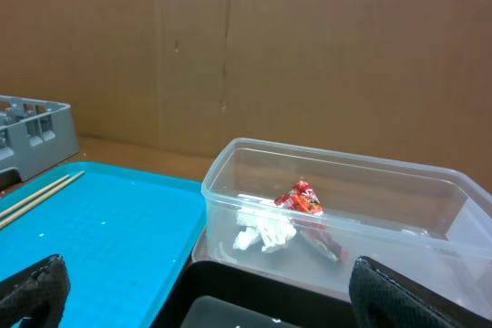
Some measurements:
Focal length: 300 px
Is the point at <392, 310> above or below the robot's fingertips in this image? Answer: below
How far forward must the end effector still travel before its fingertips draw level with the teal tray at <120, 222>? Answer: 27.3 cm
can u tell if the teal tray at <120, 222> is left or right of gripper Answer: left
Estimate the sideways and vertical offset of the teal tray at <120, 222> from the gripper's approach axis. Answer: 12.6 cm left; 18.0 cm down
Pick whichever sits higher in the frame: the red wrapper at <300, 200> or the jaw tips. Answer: the red wrapper at <300, 200>
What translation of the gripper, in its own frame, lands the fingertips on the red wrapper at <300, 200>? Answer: 12.9 cm right; 15.3 cm down; 28.9 cm forward
